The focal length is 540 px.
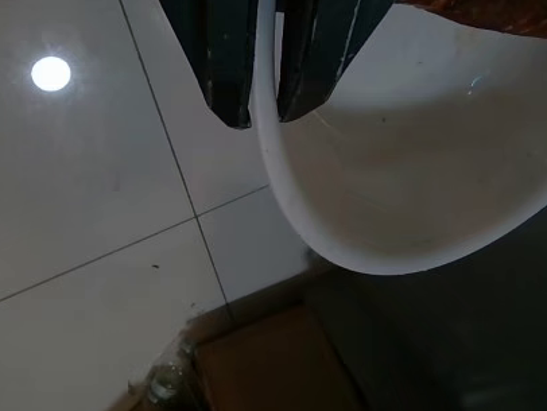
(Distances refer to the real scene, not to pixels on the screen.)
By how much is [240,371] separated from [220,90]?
0.938 metres

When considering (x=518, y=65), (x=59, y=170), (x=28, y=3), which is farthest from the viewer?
(x=59, y=170)

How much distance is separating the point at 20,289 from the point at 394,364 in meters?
0.621

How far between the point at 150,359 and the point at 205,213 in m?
0.341

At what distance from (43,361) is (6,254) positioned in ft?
0.801

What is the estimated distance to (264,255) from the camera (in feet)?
3.331

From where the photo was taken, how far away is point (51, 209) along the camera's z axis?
0.779 meters

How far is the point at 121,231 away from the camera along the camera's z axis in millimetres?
850

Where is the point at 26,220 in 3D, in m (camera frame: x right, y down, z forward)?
(-0.371, 0.023, 0.770)

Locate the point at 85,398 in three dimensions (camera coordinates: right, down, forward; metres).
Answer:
(-0.365, 0.375, 1.020)

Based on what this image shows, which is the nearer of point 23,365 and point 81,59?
point 81,59

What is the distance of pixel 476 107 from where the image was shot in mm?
161

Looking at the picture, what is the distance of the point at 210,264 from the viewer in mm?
971

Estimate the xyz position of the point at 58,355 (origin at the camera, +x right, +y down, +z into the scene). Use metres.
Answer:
(-0.383, 0.267, 0.929)

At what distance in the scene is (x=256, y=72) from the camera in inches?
3.37

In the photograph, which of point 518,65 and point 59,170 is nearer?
point 518,65

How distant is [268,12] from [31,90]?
2.231 ft

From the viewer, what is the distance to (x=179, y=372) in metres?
1.053

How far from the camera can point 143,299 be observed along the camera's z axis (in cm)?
94.4

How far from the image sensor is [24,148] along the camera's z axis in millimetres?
708

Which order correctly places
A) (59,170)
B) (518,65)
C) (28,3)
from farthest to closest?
1. (59,170)
2. (28,3)
3. (518,65)

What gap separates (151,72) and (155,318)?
1.551 ft
